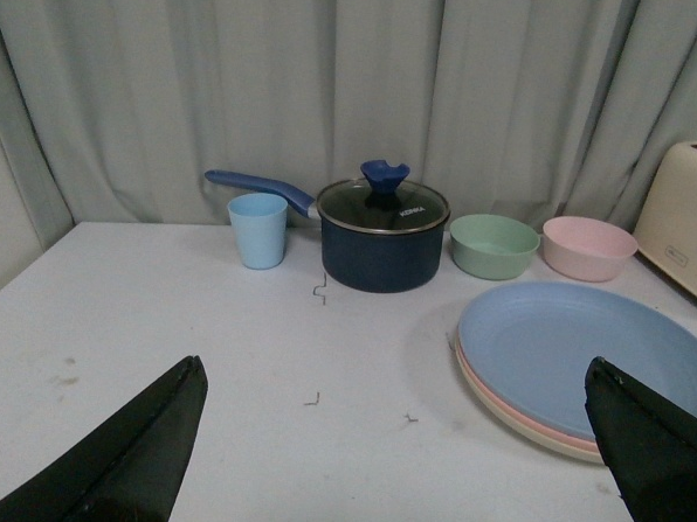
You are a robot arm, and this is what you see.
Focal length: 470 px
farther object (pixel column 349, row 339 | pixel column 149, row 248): Pixel column 149, row 248.
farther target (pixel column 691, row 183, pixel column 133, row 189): Pixel column 133, row 189.
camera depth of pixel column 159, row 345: 49.0cm.
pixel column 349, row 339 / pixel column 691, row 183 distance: 46.9cm.
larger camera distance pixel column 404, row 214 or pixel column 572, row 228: Pixel column 572, row 228.
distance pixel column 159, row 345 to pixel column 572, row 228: 57.5cm.
